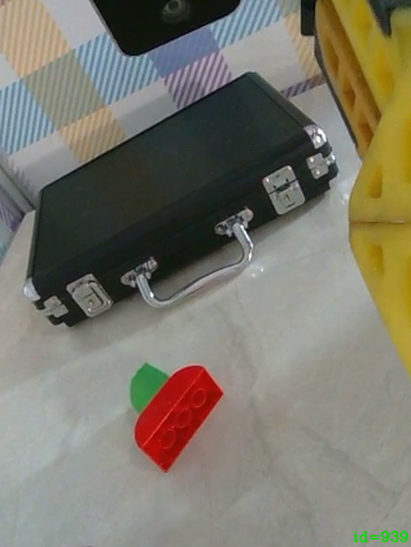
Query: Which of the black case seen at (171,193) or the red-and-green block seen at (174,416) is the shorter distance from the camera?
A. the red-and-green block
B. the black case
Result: A. the red-and-green block
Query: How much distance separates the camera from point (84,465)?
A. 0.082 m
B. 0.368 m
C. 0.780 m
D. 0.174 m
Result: B. 0.368 m
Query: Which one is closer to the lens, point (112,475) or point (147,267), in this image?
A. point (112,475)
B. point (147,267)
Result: A. point (112,475)
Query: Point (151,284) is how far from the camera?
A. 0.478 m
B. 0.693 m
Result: A. 0.478 m
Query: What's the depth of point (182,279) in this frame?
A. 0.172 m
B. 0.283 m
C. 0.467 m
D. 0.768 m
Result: C. 0.467 m
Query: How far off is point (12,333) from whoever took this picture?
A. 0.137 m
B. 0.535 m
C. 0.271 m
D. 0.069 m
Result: B. 0.535 m
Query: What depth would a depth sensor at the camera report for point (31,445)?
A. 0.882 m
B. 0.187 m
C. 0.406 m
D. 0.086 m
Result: C. 0.406 m
